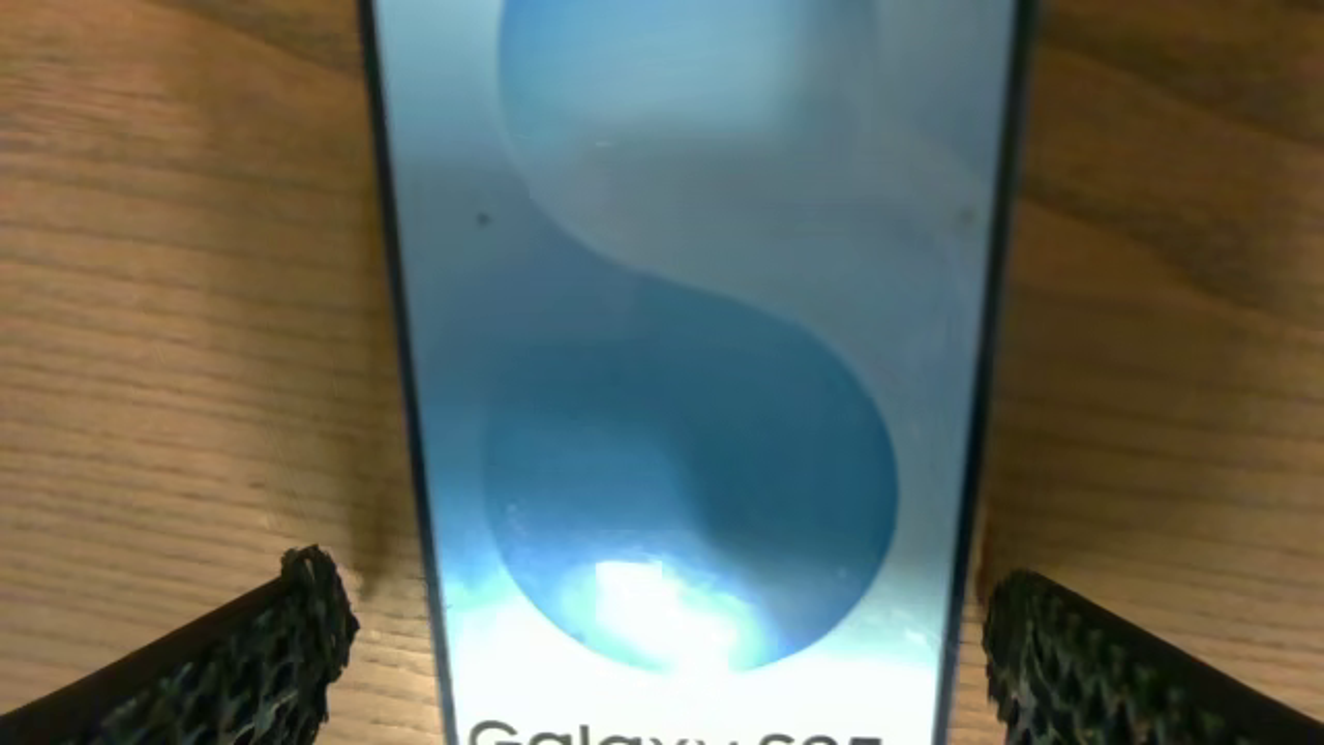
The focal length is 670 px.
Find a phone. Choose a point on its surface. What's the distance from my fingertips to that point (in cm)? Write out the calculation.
Where the fingertips would meet: pixel (660, 611), depth ~ 9.5 cm
Phone: pixel (696, 176), depth ~ 8.0 cm
Ahead = object depth - fingertip depth = 8.0 - 9.5 = -1.5 cm
Right of the fingertips ~ 0.4 cm
Down from the fingertips ~ -5.7 cm
Total distance = sqrt(ahead**2 + right**2 + down**2) = sqrt((-1.5)**2 + 0.4**2 + (-5.7)**2) = 5.9 cm
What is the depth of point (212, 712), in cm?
7.3
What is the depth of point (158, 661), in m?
0.067
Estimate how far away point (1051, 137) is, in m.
0.082
